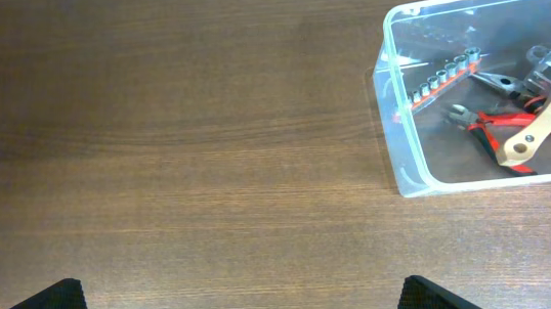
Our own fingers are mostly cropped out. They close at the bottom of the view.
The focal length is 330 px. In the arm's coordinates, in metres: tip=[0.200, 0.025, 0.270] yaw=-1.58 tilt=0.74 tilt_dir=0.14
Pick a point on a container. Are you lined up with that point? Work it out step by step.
Container: pixel (504, 24)
Spot straight below the gripper: (276, 277)
Gap right in the picture ≈ 0.245 m
Gap up in the picture ≈ 0.258 m
Picture right, in the arm's axes = (cos(yaw), sin(yaw)) = (cos(-1.58), sin(-1.58)) = (-0.009, -1.000)
Picture up, in the arm's axes = (-sin(yaw), cos(yaw)) = (1.000, -0.009)
Move = gap right · picture right + gap up · picture up = 0.245 · (-0.009, -1.000) + 0.258 · (1.000, -0.009) = (0.256, -0.247) m
Goal = tip + move = (0.200, 0.025) + (0.256, -0.247) = (0.456, -0.222) m
Distance to move = √(0.256² + (-0.247)²) = 0.356 m
Lined up (within 0.02 m)? 0.356 ≥ 0.02, so no
